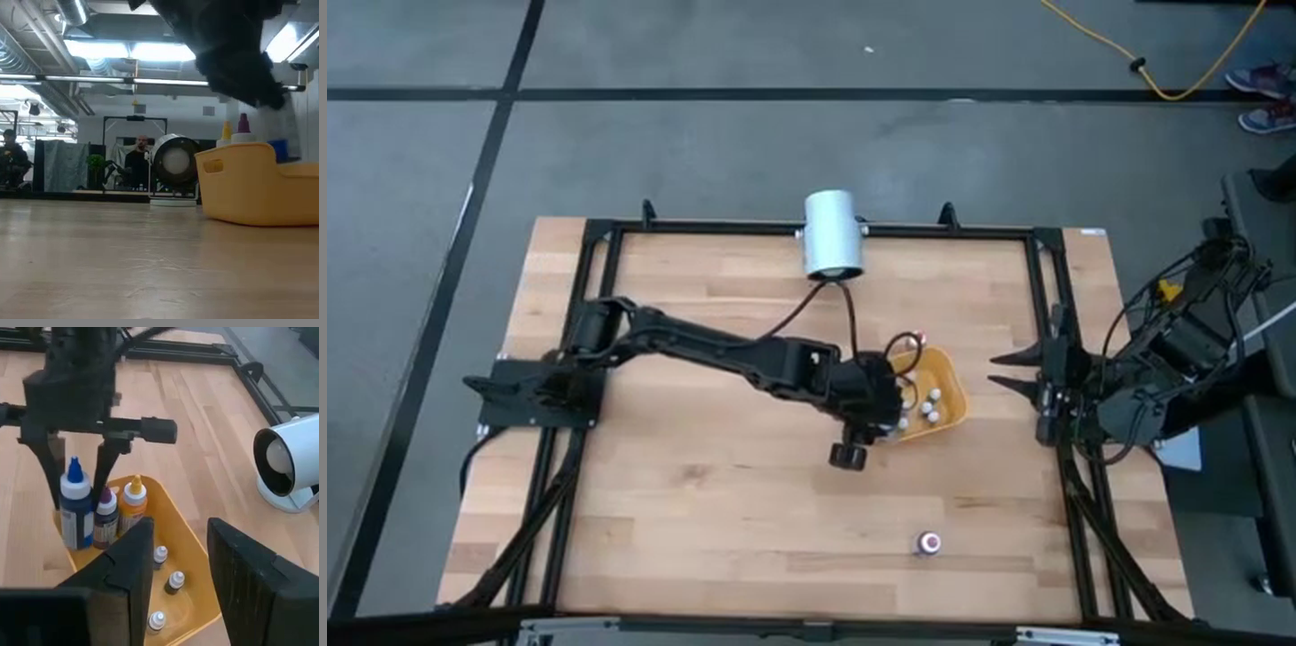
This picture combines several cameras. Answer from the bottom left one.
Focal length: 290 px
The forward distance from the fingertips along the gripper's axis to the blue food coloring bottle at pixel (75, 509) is 15.8 cm.
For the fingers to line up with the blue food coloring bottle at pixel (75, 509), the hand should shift 8.8 cm to the left.
